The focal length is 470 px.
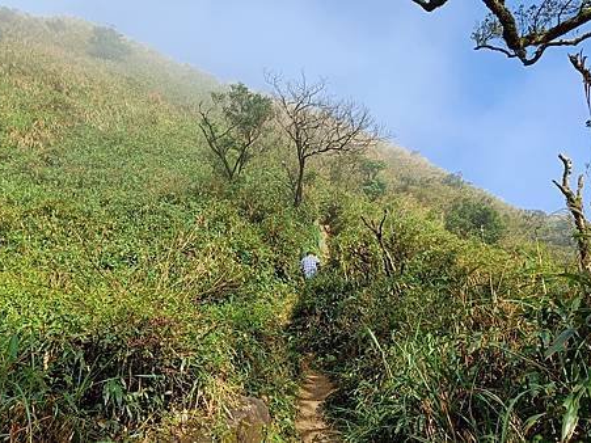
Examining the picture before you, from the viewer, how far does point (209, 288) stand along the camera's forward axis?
8.41 m

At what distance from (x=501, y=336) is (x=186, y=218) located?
9.75 metres

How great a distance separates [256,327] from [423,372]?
12.8 feet

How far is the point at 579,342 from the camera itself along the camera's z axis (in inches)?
93.3

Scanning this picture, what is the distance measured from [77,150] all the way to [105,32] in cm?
3135

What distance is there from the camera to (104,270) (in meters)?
8.44

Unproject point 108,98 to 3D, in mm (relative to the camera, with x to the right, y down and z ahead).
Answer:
(-8912, -5826, 21864)

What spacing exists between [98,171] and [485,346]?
13193mm

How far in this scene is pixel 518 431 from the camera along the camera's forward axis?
2502mm

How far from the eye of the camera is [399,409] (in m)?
3.92

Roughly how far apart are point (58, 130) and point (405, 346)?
15882 mm

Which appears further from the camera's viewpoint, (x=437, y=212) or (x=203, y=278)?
(x=437, y=212)

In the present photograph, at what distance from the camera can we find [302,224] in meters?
14.5

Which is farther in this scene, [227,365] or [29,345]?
[227,365]

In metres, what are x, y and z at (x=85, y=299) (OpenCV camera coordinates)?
(-2.22, 0.82, 4.85)

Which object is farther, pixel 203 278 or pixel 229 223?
pixel 229 223

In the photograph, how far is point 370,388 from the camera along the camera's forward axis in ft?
17.6

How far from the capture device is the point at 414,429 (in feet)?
11.6

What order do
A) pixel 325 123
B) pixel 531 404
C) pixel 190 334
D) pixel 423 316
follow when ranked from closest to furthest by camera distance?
1. pixel 531 404
2. pixel 190 334
3. pixel 423 316
4. pixel 325 123

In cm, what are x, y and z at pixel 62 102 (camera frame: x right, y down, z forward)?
(-951, -484, 1865)

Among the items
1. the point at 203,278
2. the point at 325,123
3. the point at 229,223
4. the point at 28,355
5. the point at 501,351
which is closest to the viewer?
the point at 501,351

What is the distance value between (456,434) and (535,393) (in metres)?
0.77

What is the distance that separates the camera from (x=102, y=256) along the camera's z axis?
9.05m
